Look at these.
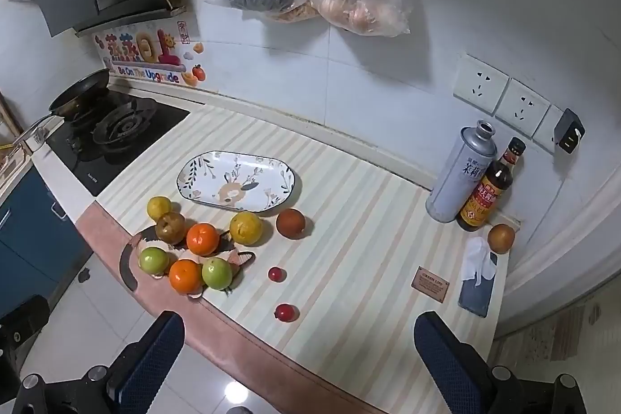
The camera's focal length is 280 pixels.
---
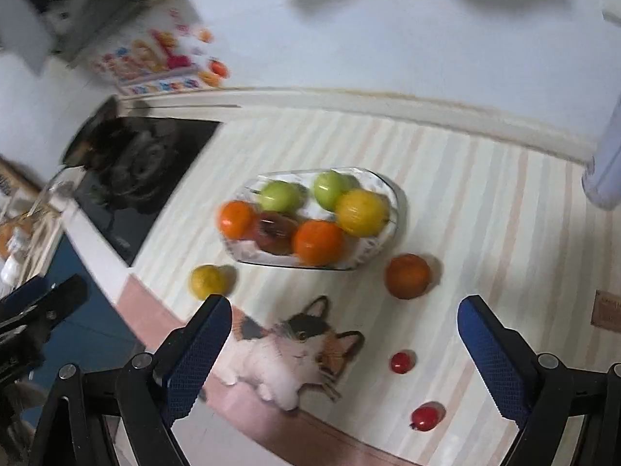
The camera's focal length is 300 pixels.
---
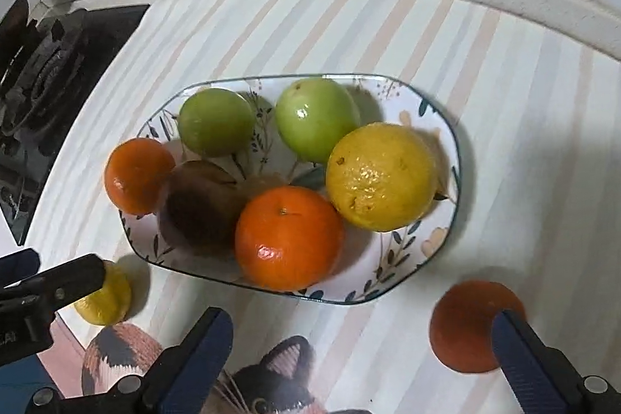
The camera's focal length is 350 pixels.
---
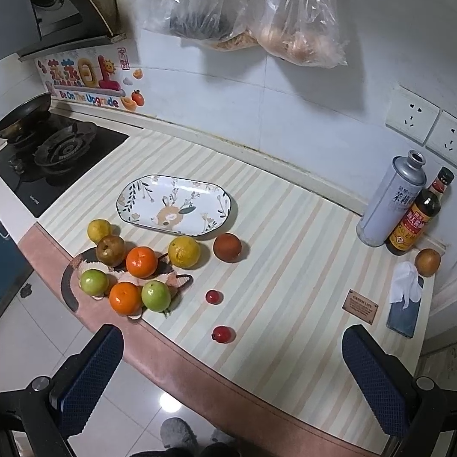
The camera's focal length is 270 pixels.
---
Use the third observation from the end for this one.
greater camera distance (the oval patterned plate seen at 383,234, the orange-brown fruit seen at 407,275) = The oval patterned plate.
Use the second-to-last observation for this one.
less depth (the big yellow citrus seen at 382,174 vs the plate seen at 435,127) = The big yellow citrus.
